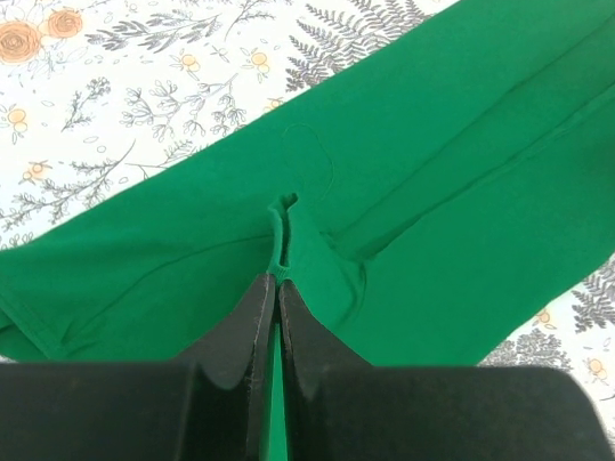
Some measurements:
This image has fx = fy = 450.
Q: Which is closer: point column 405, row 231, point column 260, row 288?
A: point column 260, row 288
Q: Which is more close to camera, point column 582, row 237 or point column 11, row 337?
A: point column 11, row 337
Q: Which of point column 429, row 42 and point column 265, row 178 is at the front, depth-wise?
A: point column 265, row 178
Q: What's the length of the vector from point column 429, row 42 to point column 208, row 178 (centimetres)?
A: approximately 23.0 centimetres
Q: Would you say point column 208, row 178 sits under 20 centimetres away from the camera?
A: nope
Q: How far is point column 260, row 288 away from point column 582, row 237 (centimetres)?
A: approximately 34.4 centimetres
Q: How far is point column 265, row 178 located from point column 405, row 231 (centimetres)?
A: approximately 11.5 centimetres
